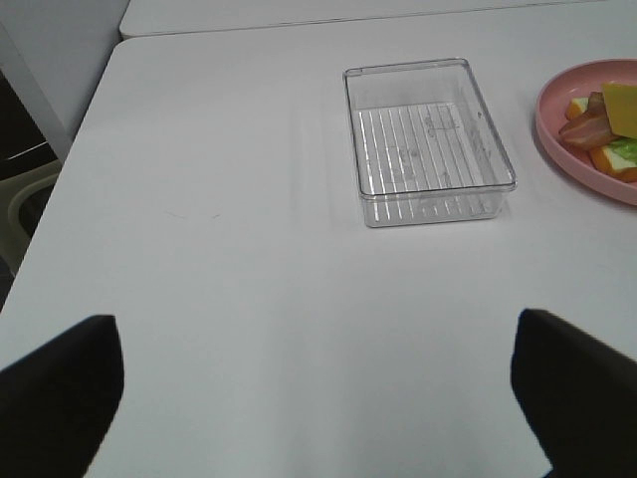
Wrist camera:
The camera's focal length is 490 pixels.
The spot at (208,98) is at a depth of 60 centimeters.
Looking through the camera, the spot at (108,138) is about 56 centimeters away.
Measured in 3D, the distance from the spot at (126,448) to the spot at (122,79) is 46 centimeters.
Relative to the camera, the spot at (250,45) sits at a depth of 67 centimeters.
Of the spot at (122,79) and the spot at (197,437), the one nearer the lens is the spot at (197,437).
